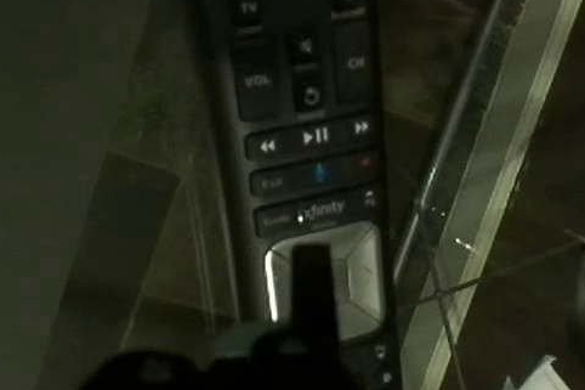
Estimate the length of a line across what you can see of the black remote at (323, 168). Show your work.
True size: about 4.3 cm
Opposite edges: (222, 175), (382, 165)
Size in the image = sqrt((382 - 222)^2 + (175 - 165)^2) = 160 px
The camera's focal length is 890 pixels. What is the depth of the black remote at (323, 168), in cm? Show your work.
Distance from the camera = focal length * true size / size in the image = 890 * 4.3 / 160 = 23.9 cm
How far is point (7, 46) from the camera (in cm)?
22.9
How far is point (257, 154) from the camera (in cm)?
22.6
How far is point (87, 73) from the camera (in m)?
0.239
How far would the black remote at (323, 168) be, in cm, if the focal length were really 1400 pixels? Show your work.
Distance from the camera = focal length * true size / size in the image = 1400 * 4.3 / 160 = 37.6 cm
